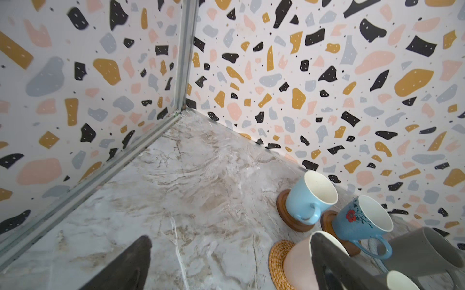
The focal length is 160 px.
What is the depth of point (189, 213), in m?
0.347
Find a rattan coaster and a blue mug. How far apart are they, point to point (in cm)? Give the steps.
Rattan coaster: pixel (281, 248), depth ≈ 35.5 cm
Blue mug: pixel (312, 196), depth ≈ 34.1 cm
Gap across the image ≈ 12.4 cm
Depth gap = 35.5 - 34.1 = 1.4 cm
Straight-line distance = √(gap across the image² + depth gap²) = √(12.4² + 1.4²) = 12.5 cm
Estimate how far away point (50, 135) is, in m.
0.272
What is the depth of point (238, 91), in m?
0.533
